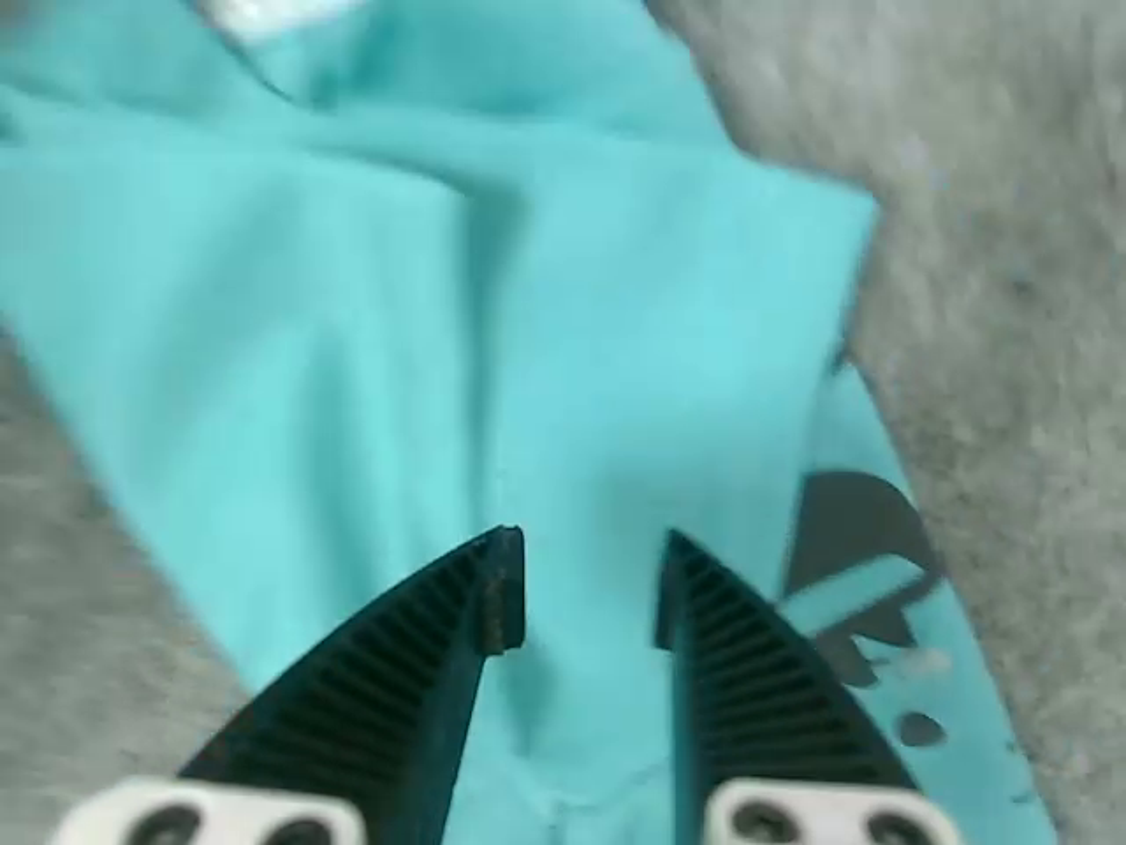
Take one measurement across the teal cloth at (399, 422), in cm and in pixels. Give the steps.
Physical span ≈ 15.5 cm
Edges: (64, 422), (878, 422)
Span in pixels = 878 - 64 = 814 px
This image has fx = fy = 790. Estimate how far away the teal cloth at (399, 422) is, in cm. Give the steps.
Depth = focal length * physical span / span in pixels = 790 * 15.5 / 814 = 15.0 cm
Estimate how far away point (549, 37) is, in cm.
13.2
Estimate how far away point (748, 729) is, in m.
0.087
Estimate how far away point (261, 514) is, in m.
0.156
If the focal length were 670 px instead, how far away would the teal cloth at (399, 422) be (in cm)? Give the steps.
Depth = focal length * physical span / span in pixels = 670 * 15.5 / 814 = 12.8 cm
